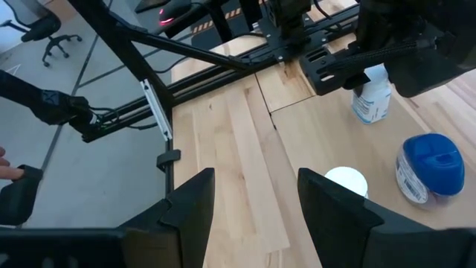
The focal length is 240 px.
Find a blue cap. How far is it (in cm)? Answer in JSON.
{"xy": [431, 160], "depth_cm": 23.7}
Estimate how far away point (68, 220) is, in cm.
173.9
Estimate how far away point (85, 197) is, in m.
1.816
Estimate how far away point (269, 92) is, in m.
0.557
